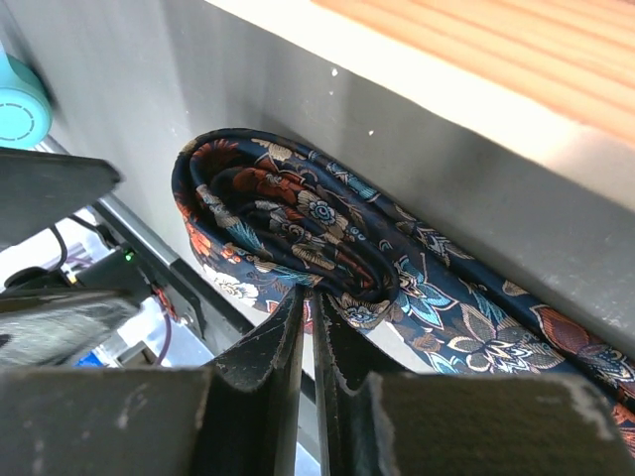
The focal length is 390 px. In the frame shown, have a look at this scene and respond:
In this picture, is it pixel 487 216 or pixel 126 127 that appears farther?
pixel 126 127

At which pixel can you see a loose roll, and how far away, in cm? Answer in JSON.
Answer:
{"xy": [288, 224], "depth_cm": 14.7}

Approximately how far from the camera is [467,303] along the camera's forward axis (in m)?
0.12

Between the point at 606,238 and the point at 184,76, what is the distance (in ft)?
0.57

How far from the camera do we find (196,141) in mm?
145

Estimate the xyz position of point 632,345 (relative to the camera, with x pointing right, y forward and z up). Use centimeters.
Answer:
(8.3, 10.1, -2.7)

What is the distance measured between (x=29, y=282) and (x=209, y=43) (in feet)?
1.03

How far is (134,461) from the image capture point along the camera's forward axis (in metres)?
0.03

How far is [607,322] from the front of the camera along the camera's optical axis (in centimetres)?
10.2

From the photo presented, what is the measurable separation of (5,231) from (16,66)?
0.754 feet

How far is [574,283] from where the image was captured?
102mm

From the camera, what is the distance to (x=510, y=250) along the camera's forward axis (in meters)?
0.11

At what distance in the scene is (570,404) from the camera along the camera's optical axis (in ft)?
0.10

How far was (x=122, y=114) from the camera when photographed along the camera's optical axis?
0.838ft

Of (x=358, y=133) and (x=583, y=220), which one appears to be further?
(x=358, y=133)

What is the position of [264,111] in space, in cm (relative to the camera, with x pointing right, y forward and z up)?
(-2.1, 15.3, 5.1)

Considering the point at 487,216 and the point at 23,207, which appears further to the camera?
the point at 23,207

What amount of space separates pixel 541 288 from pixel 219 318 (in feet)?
1.00
